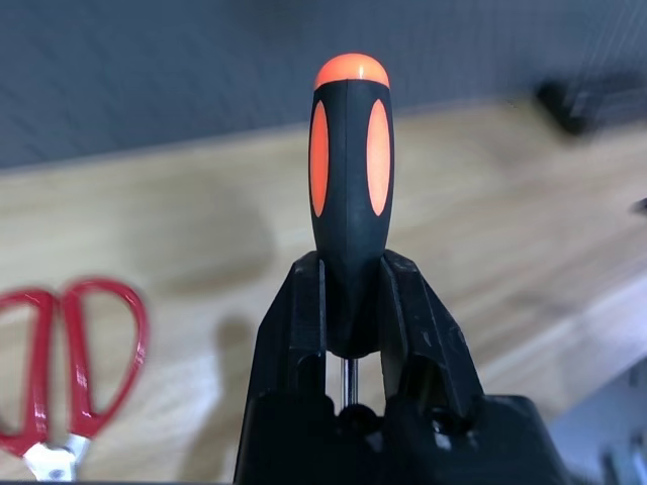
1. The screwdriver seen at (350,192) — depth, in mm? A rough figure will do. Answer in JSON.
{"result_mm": 110}
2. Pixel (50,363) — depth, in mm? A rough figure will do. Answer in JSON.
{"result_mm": 215}
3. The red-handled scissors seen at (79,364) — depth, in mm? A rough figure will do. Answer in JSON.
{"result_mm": 217}
